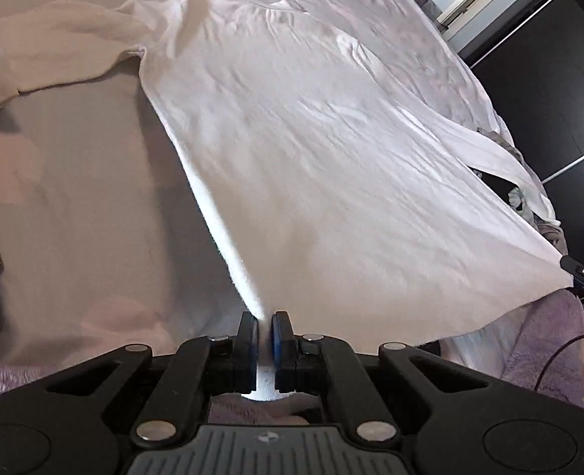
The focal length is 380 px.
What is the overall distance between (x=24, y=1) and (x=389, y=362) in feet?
1.76

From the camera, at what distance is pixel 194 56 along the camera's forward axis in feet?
1.30

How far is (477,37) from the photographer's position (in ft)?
5.54

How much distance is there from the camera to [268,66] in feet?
1.46

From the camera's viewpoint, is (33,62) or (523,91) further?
(523,91)

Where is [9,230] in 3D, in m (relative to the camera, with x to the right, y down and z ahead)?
(-0.229, -0.005, 0.242)

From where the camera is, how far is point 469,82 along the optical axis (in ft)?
3.05

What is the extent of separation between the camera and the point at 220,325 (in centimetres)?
31.1

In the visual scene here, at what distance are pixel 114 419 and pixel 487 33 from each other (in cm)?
227.0

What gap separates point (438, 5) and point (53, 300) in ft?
12.02

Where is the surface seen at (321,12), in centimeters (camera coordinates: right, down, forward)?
(6.3, -43.6, 63.3)

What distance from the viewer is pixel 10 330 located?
0.708 feet

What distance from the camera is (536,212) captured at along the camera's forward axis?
26.48 inches

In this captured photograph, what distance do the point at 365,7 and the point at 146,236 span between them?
0.78m

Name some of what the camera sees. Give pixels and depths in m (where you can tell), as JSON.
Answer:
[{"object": "pale pinkish-grey sheet", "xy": [75, 179], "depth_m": 0.289}, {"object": "long-sleeved white cotton shirt", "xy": [314, 159]}]

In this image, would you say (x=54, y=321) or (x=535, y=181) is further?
(x=535, y=181)

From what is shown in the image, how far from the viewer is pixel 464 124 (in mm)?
777

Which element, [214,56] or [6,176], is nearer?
[6,176]
